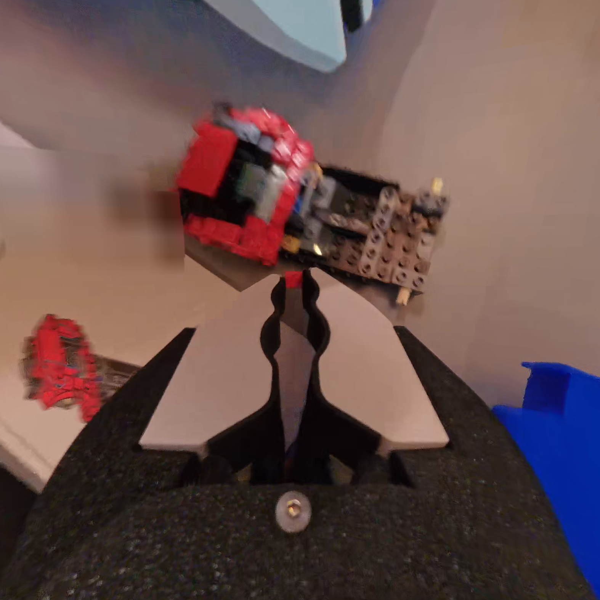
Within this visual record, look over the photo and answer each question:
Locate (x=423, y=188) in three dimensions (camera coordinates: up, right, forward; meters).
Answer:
(0.060, 0.066, 0.165)

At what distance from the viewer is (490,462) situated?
0.06m

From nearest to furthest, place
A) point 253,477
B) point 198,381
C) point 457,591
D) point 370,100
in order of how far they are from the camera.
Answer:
point 457,591 < point 198,381 < point 253,477 < point 370,100

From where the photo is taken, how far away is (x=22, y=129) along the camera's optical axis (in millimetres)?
178

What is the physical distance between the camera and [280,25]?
0.07 metres

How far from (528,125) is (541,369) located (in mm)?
138

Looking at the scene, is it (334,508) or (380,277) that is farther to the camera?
(380,277)

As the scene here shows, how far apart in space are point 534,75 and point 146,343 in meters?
0.26

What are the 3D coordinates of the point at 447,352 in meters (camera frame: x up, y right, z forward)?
(-0.026, 0.072, 0.152)

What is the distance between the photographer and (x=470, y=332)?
0.502 feet

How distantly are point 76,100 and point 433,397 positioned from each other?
240mm

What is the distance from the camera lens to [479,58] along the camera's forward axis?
0.574 feet

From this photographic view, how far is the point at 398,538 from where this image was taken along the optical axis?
4.7 centimetres

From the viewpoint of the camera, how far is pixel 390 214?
0.15 meters

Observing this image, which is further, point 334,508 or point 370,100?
point 370,100

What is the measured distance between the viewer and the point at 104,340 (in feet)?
0.51

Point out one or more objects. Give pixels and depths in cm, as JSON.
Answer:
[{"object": "lego model", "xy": [289, 210], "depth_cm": 14.7}]

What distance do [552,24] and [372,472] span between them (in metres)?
0.26
